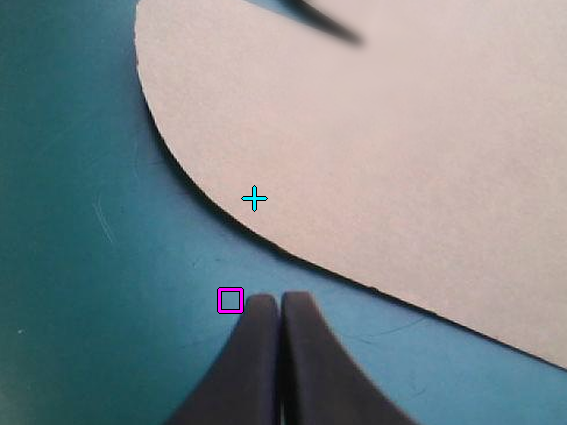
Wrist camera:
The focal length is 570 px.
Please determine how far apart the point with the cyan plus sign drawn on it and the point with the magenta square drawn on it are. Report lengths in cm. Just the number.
4.0
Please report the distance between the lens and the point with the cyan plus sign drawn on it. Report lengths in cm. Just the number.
22.0
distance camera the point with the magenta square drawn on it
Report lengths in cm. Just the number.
21.0
